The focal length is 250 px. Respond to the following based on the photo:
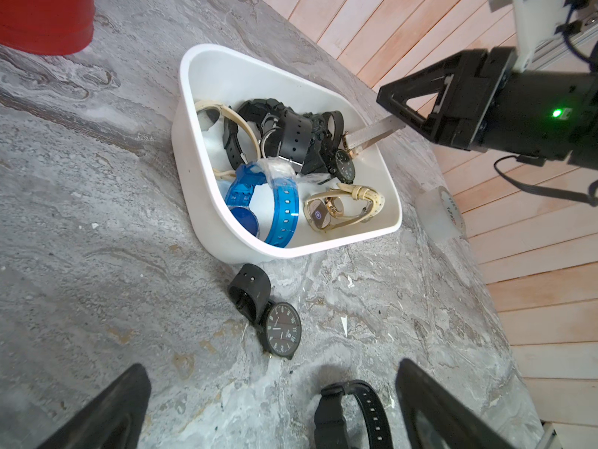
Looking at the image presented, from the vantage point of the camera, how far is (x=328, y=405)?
19.7 cm

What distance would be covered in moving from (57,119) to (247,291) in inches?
6.60

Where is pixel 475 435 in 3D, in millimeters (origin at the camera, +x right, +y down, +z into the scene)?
(43, 48, 65)

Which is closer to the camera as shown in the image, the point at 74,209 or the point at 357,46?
the point at 74,209

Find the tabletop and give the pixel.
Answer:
[36,233]

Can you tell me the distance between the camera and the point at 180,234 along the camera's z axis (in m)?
0.182

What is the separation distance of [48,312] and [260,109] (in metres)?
0.217

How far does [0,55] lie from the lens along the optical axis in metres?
0.144

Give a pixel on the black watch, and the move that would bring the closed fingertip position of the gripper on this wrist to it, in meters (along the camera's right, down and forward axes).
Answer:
(282, 330), offset (-0.004, 0.028, 0.109)

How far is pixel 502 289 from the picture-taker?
65.7cm

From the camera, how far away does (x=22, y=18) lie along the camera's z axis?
5.51 inches

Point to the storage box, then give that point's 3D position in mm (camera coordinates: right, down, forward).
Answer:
[249,70], at (-44, -124, 215)

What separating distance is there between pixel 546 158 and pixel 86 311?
1.041 feet

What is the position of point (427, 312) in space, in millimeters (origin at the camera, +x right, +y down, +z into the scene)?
(187, 122, 393)

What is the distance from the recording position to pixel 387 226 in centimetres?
27.8

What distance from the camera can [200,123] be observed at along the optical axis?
0.218 m

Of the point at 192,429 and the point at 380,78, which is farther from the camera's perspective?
the point at 380,78

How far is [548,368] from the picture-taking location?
590mm

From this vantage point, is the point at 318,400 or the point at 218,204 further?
the point at 318,400

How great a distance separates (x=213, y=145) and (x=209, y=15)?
0.189 m
